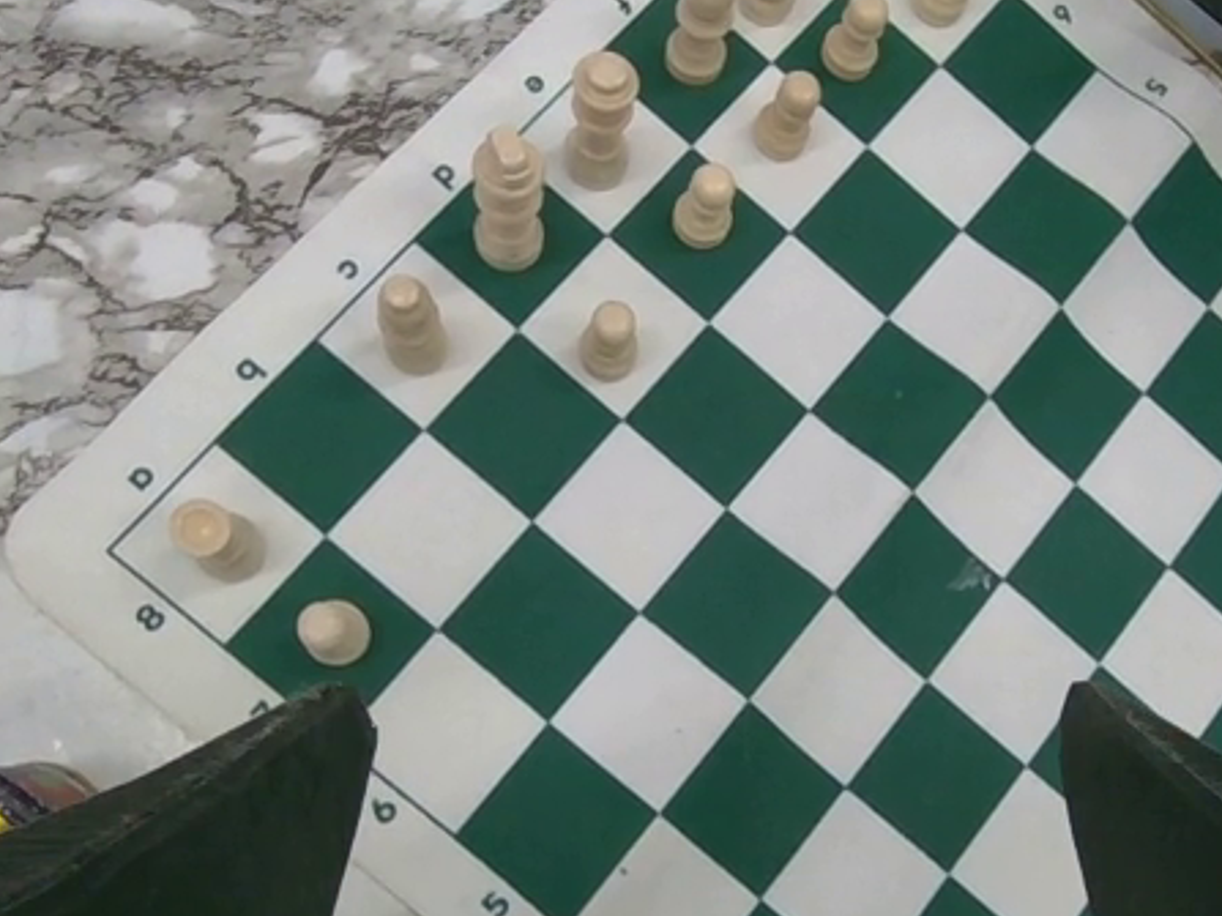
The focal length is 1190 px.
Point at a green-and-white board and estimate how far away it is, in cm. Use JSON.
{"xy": [1051, 425], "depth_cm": 34.6}
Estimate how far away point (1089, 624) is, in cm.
33.9
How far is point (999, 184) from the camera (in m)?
0.354
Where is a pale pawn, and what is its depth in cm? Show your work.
Location: (785, 121)
Edge pixels: (773, 156), (801, 73)
Span in pixels = √((801 − 773)² + (156 − 73)²) = 88 px
True span ≈ 2.5 cm
Distance from the camera = focal length × true span ÷ span in pixels = 1190 × 2.5 ÷ 88 = 33.8 cm
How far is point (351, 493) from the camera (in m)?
0.304
